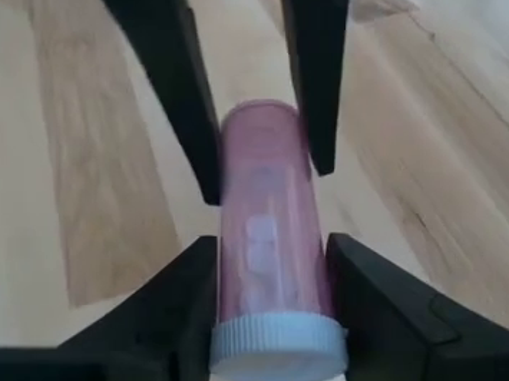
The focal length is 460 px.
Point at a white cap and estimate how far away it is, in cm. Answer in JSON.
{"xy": [278, 350], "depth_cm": 7.8}
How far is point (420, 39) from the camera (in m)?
0.255
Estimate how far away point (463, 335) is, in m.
0.061
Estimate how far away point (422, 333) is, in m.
0.062
